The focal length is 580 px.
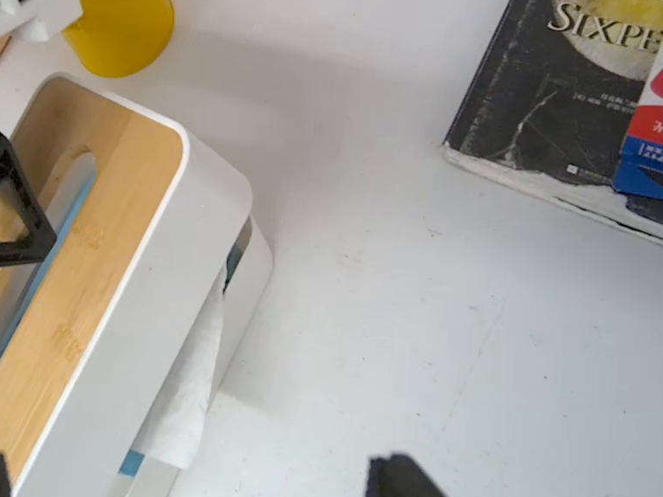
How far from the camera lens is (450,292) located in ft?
1.222

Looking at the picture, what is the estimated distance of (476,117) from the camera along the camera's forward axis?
1.263ft

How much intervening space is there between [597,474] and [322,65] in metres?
0.270

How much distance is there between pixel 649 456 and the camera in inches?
13.51

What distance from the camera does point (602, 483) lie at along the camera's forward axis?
1.118ft

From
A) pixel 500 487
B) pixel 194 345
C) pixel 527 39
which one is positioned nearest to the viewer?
pixel 194 345

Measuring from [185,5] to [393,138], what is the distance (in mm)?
207

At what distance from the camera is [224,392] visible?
1.188 feet

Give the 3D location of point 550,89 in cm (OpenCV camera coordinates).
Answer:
(12.4, -9.2, 38.6)

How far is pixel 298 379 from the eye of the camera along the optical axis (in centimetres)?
36.2

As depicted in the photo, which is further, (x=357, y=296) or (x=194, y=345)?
(x=357, y=296)

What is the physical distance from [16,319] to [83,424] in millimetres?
59

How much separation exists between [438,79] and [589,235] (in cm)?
12.5

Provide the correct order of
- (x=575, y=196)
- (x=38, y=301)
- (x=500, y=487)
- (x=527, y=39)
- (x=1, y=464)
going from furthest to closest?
(x=527, y=39)
(x=575, y=196)
(x=500, y=487)
(x=38, y=301)
(x=1, y=464)

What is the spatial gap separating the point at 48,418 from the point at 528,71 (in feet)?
1.079

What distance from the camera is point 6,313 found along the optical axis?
25.5cm

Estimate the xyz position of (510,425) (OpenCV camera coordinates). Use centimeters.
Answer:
(8.4, 8.1, 35.0)

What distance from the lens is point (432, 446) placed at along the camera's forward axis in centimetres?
34.9

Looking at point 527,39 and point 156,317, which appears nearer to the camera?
point 156,317

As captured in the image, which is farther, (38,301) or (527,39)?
(527,39)

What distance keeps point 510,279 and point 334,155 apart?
12.3 cm

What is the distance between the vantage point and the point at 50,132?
0.260 m

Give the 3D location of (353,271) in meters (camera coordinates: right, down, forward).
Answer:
(0.009, 0.011, 0.380)
